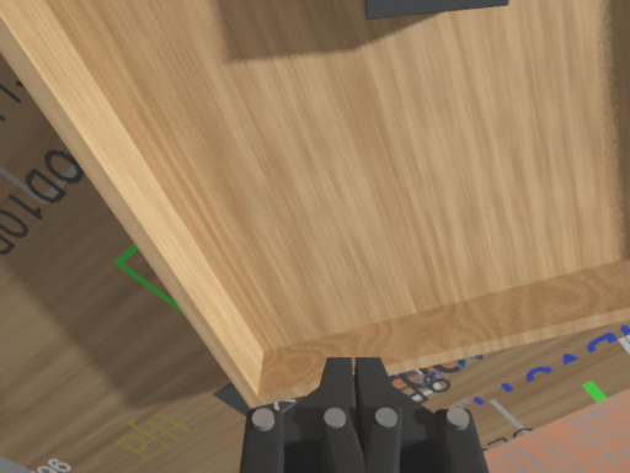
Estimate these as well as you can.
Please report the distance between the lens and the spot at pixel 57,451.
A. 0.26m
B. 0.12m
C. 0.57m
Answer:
A
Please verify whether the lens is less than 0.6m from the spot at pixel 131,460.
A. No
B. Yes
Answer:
B
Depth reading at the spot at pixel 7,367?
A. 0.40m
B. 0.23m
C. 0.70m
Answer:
B
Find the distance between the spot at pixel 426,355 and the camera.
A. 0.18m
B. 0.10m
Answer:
A
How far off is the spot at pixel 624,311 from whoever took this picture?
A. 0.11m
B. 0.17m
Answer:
B
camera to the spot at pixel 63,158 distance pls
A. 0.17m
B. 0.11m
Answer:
A
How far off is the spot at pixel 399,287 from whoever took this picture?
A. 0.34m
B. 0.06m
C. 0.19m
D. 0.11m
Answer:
C
